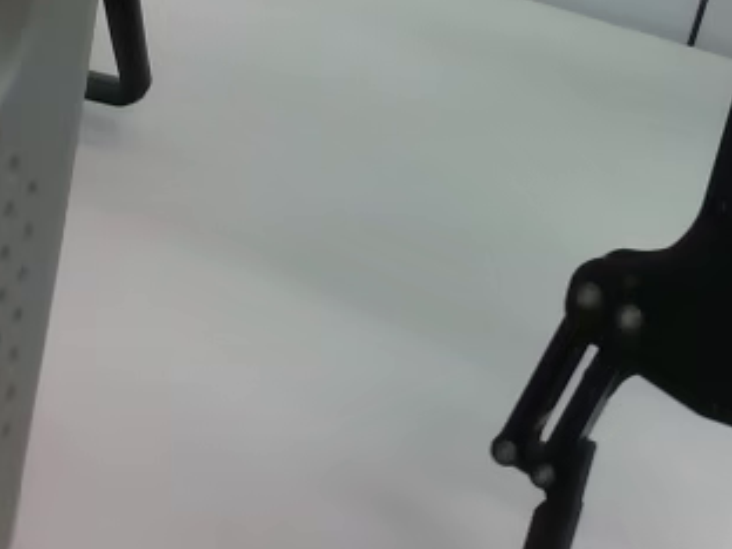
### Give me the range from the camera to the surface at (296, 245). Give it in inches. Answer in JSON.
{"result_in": 21.0}

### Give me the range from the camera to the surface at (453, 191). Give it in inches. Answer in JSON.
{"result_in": 23.5}

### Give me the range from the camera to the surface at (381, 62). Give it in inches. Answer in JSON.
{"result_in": 27.9}

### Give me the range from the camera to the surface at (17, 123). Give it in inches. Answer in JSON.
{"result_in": 10.8}

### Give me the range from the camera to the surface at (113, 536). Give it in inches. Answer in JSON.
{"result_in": 15.1}

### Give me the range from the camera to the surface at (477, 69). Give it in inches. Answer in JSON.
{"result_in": 28.7}

